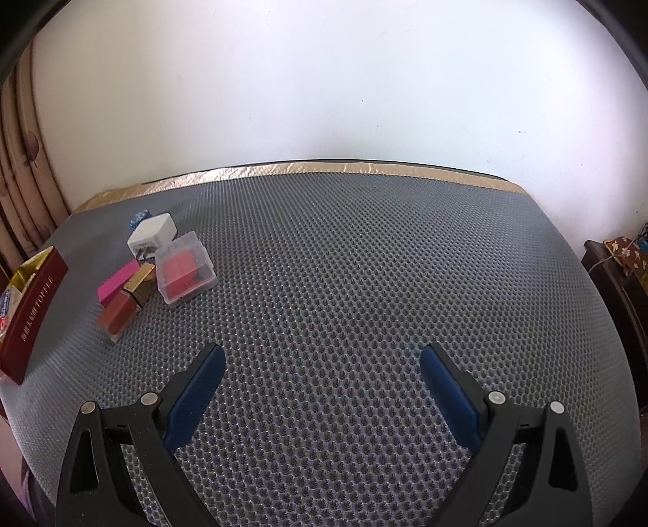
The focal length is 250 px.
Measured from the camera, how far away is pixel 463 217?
0.248 metres

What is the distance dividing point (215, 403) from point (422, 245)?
21.1 centimetres

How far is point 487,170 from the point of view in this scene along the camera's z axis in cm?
36.0

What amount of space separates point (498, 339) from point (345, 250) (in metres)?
0.148

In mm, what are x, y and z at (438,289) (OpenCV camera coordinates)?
(91, 12, 180)

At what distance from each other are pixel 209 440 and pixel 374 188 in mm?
311

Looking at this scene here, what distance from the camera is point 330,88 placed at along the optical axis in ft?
1.070

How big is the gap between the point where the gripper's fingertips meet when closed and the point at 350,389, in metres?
0.035

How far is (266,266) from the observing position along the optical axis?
0.213 metres

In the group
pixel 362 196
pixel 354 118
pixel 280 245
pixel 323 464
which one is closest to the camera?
pixel 323 464

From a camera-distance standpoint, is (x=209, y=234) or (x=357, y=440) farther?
(x=209, y=234)

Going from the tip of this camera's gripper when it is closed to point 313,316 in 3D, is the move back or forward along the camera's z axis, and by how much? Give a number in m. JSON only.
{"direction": "forward", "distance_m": 0.044}

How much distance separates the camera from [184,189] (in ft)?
1.249

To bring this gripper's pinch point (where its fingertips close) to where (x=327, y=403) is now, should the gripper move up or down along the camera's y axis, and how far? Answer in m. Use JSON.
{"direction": "down", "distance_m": 0.037}

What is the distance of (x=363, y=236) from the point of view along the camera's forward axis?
23.1cm

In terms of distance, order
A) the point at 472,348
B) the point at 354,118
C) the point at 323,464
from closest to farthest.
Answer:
the point at 323,464, the point at 472,348, the point at 354,118

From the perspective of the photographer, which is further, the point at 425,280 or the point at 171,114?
the point at 171,114

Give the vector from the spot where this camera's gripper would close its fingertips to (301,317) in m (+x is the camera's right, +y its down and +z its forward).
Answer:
(-0.015, -0.006, 0.044)

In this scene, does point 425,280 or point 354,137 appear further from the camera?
point 354,137

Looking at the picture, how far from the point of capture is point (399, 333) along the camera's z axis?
15.8cm

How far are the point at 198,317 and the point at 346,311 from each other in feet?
0.379

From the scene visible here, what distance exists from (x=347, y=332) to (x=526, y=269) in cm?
19.2

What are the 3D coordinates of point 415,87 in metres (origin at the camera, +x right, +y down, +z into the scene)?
(0.151, -0.301, 0.297)

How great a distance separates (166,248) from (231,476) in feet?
0.684

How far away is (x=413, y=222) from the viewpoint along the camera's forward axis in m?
0.246

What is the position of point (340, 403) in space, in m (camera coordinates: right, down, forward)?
(0.010, 0.073, 0.128)

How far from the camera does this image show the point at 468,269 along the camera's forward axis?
19.1 cm
